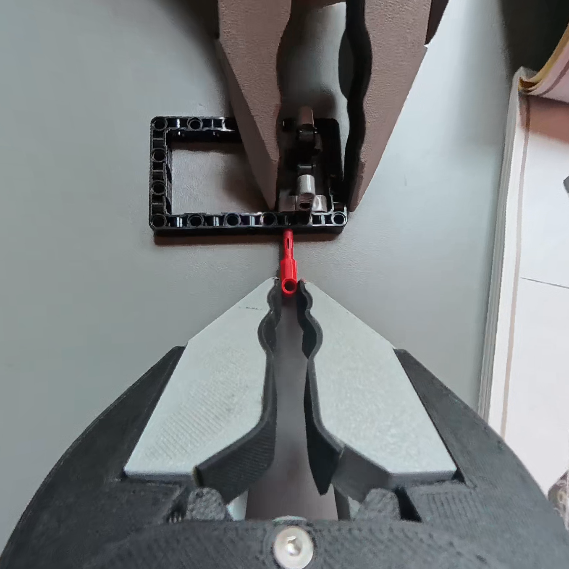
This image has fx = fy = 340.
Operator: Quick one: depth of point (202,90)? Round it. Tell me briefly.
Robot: 18 centimeters, roughly.
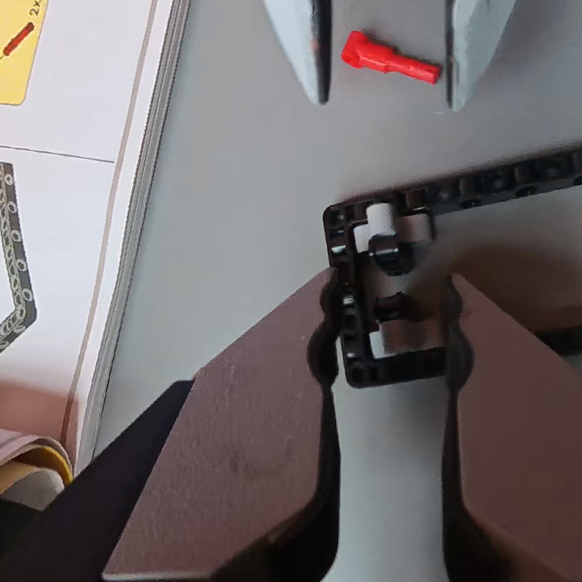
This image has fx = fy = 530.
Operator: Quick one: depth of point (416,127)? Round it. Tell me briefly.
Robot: 16 centimeters, roughly.
